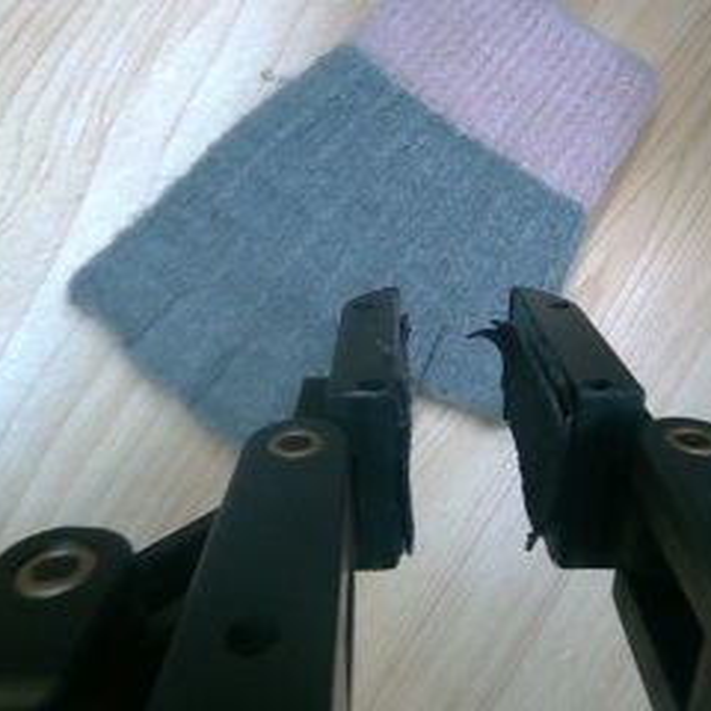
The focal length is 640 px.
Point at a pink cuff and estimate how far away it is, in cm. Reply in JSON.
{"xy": [505, 66], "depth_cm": 17.7}
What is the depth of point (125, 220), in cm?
17.1
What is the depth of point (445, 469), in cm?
17.4
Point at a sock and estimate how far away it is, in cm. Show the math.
Position in the image: (410, 176)
Edges: (201, 423), (608, 42)
Apparent size = sqrt((608 - 201)^2 + (423 - 42)^2) = 558 px
Actual size ≈ 16.0 cm
Distance = focal length * actual size / apparent size = 640 * 16.0 / 558 = 18.4 cm
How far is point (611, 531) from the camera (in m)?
0.082
